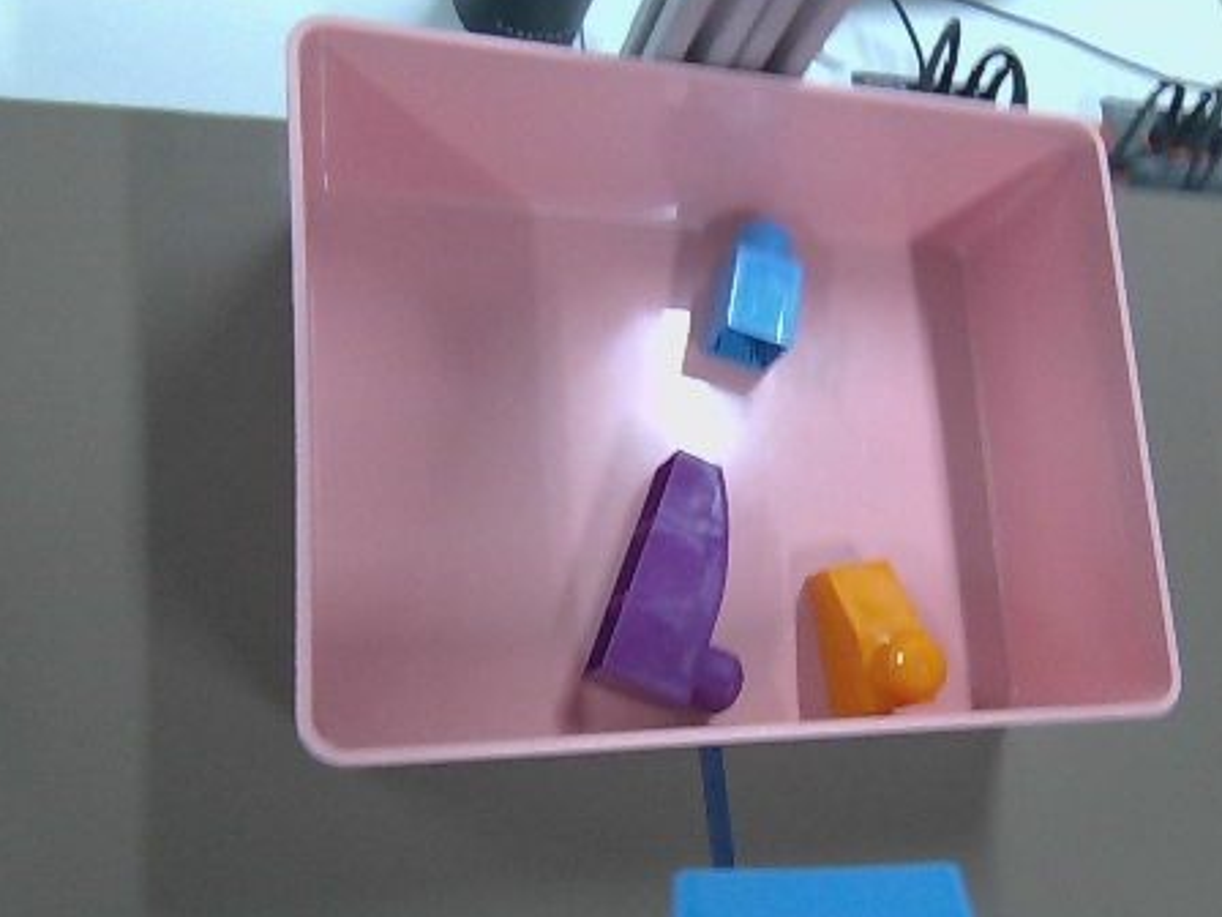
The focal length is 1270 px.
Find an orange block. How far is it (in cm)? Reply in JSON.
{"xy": [885, 661], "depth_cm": 50.7}
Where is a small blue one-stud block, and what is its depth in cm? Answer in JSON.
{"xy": [751, 326], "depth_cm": 53.2}
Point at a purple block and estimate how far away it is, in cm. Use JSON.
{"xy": [656, 653], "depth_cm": 49.0}
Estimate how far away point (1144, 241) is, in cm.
66.9
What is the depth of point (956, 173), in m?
0.549
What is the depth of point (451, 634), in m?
0.493
